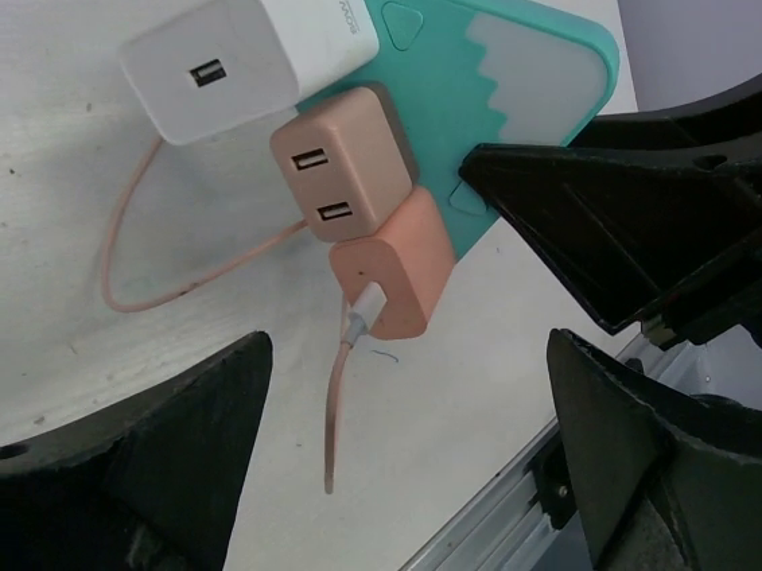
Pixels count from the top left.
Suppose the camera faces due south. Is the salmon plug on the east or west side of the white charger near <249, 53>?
West.
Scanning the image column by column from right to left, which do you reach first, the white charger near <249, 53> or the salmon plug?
The salmon plug.
